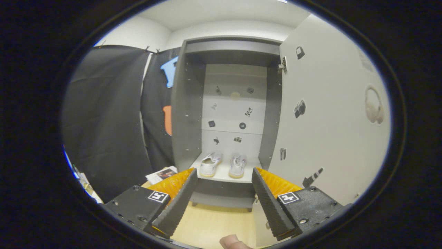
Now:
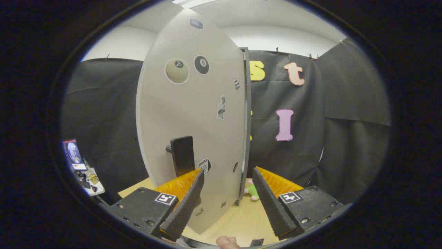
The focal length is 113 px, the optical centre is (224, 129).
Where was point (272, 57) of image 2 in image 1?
hidden
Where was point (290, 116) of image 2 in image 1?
hidden
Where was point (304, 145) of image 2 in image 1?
hidden
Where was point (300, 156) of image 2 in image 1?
hidden
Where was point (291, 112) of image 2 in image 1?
hidden
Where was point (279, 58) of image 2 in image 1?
hidden
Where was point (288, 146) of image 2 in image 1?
hidden
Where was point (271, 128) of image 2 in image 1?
hidden
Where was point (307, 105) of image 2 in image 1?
hidden
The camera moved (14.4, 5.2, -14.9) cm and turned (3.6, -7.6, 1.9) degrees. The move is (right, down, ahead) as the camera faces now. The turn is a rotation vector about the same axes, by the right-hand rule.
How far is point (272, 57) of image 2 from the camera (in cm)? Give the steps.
Same point in image 1: hidden, so can't triangulate
Depth ~ 80.5 cm
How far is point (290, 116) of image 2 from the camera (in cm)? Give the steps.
Same point in image 1: hidden, so can't triangulate
Depth ~ 85.5 cm
